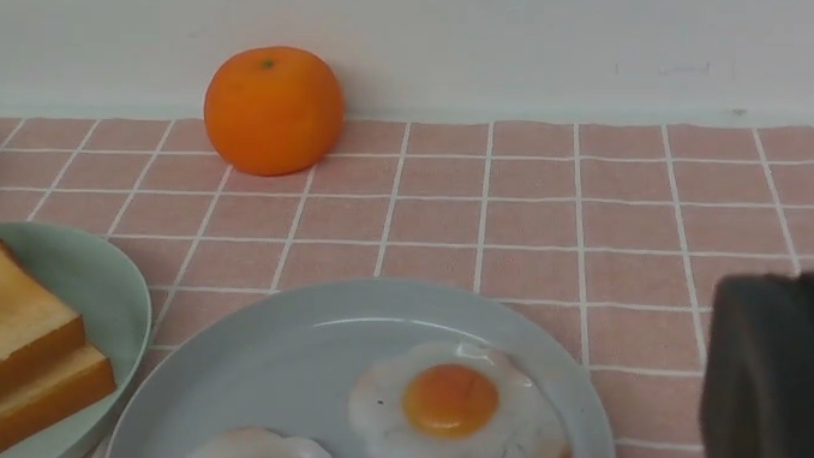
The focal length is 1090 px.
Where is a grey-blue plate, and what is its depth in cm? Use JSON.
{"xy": [265, 370], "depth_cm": 46.2}
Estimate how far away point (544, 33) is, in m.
0.607
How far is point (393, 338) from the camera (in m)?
0.471
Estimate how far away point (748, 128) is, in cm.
60.8
